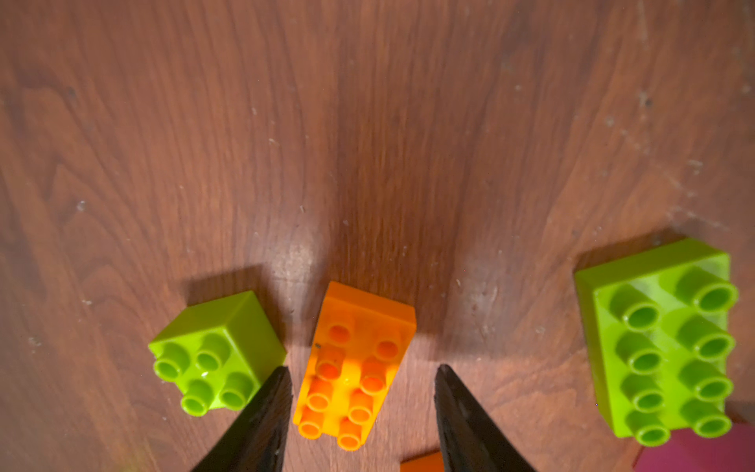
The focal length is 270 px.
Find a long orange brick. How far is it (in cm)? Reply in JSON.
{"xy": [355, 367], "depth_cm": 9.2}
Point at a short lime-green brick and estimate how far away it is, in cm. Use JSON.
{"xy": [217, 354], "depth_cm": 8.2}
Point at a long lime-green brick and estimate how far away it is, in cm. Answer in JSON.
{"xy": [662, 338], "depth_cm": 7.8}
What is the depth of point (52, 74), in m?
0.081
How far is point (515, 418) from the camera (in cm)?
10.9
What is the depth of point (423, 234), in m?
0.085
